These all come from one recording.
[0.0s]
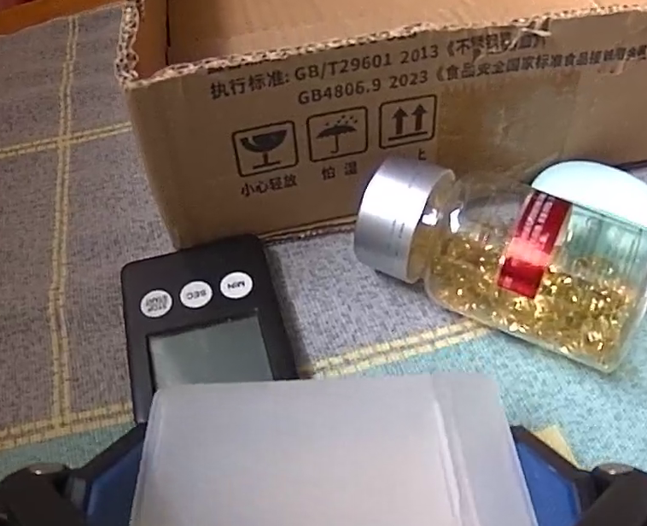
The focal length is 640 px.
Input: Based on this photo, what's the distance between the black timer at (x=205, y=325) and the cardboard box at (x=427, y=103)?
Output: around 4.1 inches
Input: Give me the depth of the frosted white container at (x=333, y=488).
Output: around 4.3 inches
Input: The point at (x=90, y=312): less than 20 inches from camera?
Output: yes
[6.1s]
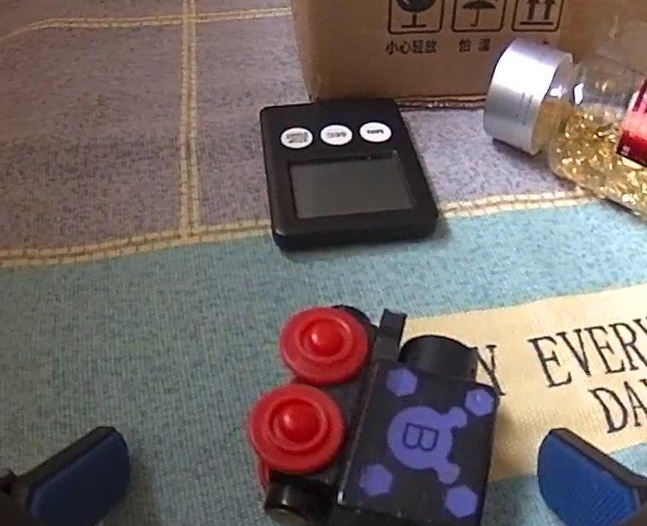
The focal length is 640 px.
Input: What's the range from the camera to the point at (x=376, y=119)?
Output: around 9.1 inches
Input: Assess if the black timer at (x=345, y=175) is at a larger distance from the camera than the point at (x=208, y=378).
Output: yes
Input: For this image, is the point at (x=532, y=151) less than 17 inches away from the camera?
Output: yes
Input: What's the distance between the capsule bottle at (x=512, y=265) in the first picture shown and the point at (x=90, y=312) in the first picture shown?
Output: around 5.8 inches
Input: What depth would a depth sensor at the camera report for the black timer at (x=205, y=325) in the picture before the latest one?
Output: around 8.1 inches
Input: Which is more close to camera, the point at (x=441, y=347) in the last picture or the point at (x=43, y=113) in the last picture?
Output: the point at (x=441, y=347) in the last picture
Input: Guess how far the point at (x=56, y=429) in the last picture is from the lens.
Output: around 6.2 inches
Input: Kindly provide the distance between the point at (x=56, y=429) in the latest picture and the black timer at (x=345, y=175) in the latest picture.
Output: around 4.8 inches
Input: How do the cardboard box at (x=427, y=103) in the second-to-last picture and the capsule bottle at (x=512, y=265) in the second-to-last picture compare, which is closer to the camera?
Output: the capsule bottle
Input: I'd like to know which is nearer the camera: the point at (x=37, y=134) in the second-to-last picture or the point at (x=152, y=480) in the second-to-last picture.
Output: the point at (x=152, y=480) in the second-to-last picture
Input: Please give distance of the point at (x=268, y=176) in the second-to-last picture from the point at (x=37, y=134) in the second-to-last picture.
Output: around 6.0 inches
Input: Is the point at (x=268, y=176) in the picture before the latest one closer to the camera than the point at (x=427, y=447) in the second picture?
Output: no
